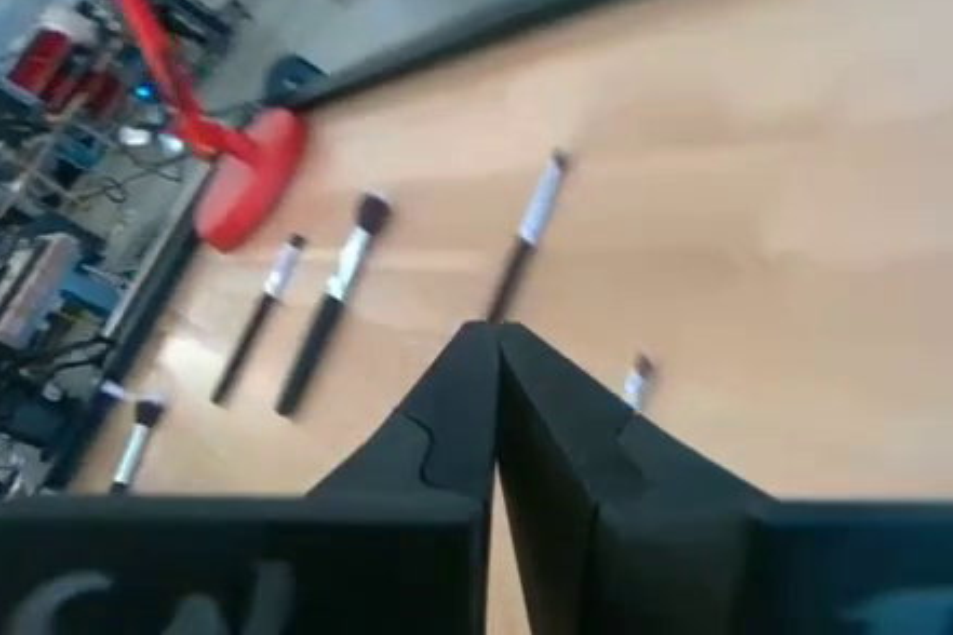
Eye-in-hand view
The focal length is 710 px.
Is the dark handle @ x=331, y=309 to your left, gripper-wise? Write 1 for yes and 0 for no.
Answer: 1
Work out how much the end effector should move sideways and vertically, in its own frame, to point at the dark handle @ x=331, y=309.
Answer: left by 7.4 centimetres, down by 13.4 centimetres
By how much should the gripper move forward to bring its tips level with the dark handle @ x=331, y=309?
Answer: 30.3 centimetres
